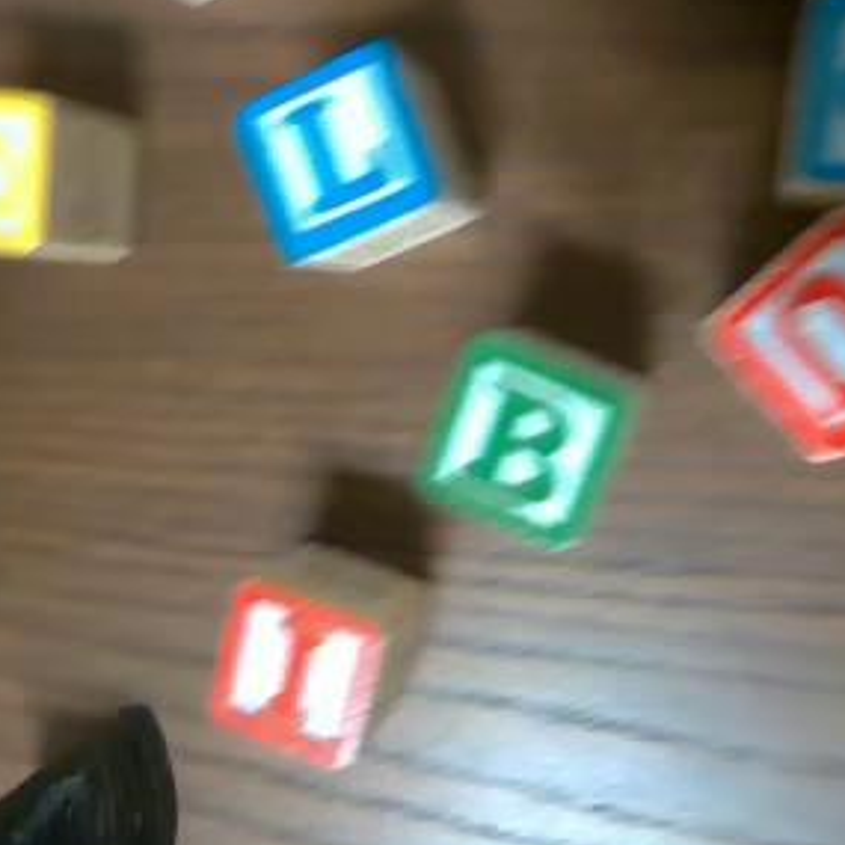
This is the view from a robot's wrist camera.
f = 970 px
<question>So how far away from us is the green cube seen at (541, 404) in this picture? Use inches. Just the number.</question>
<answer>6.5</answer>
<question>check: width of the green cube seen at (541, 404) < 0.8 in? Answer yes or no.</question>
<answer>No</answer>
